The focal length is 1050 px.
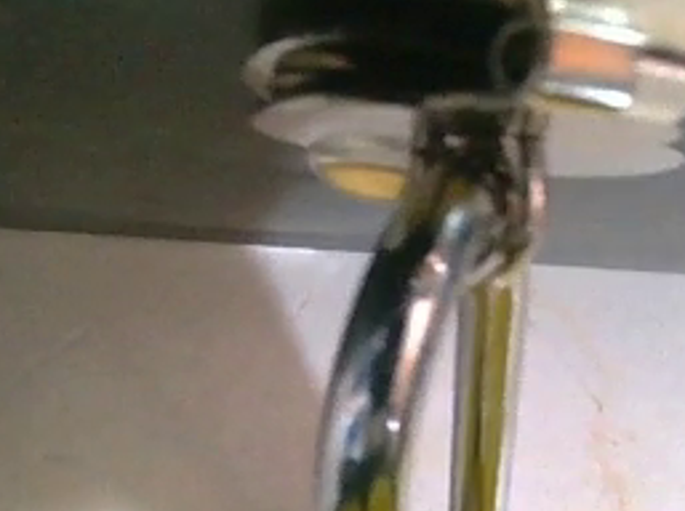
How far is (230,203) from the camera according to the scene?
8.9 cm

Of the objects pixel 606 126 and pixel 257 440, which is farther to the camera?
pixel 257 440

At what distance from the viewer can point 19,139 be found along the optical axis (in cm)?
7.1

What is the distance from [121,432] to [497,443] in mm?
39

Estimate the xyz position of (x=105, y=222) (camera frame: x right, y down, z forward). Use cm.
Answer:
(-2.1, -0.3, 9.6)

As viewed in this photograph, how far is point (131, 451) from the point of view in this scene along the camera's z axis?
100mm

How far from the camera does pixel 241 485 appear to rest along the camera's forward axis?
0.10m

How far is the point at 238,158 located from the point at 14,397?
3.7 centimetres

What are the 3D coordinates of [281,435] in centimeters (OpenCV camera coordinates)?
(-0.6, 1.8, 10.6)

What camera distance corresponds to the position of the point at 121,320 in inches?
4.00

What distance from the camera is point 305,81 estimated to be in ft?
0.18

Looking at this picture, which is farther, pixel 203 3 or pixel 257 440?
pixel 257 440

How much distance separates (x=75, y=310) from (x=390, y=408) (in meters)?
0.06

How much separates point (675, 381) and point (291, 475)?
0.05 meters

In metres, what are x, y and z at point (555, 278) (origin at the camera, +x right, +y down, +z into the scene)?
(0.025, 0.003, 0.122)

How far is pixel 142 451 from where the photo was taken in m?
0.10

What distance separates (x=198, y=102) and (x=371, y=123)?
12 mm

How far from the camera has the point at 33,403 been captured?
9.7 centimetres

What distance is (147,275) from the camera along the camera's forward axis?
4.06 inches
